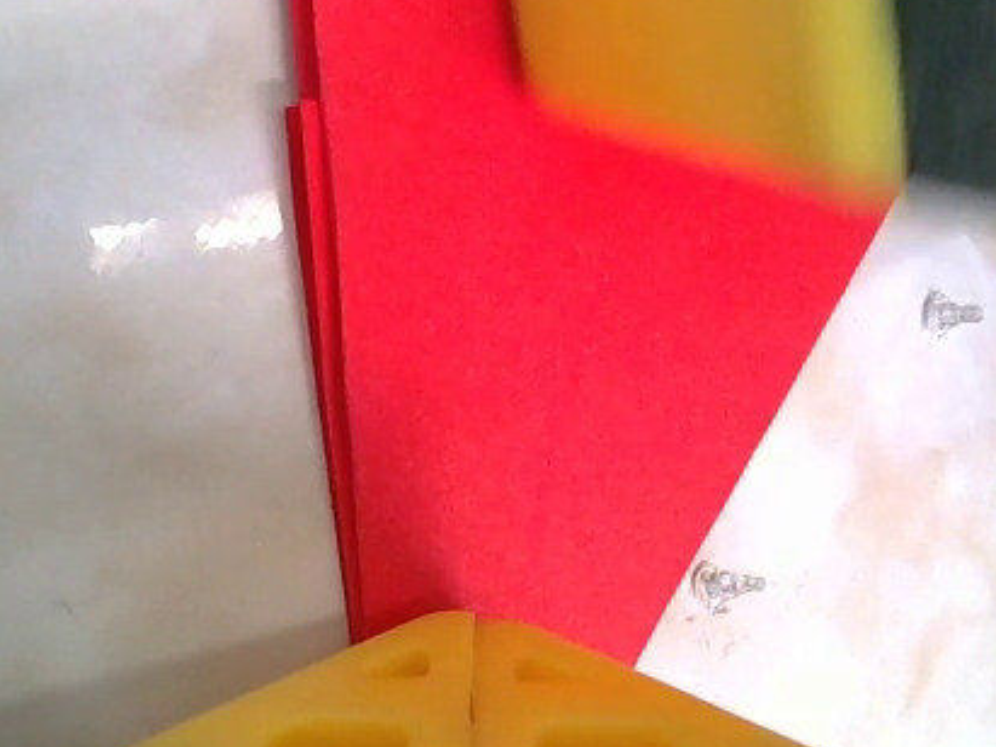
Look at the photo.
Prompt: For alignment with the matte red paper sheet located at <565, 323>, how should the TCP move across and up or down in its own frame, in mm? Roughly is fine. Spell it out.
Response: Nine millimetres right and twenty-eight millimetres up

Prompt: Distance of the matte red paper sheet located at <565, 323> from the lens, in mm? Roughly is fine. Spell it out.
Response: Ninety-eight millimetres

